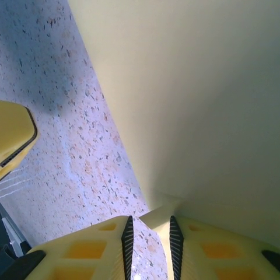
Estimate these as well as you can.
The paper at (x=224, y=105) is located 5.7 centimeters from the end effector's fingertips.
